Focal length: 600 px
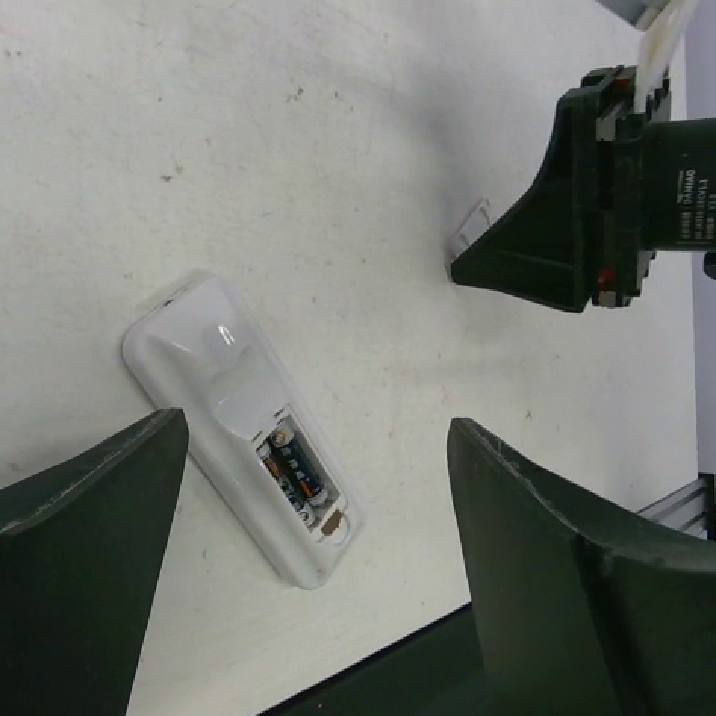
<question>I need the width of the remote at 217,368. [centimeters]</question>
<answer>4.6 centimeters</answer>
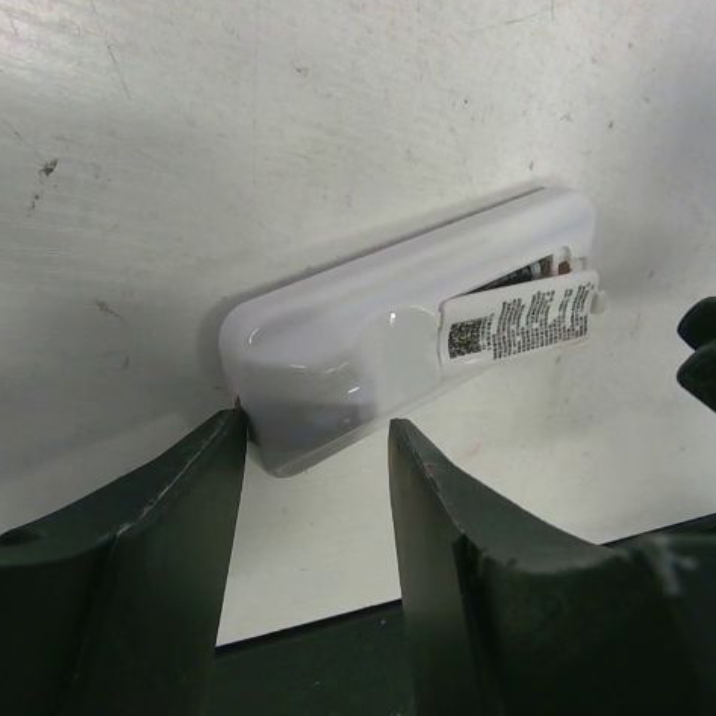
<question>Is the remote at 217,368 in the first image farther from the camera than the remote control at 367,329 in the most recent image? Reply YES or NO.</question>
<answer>YES</answer>
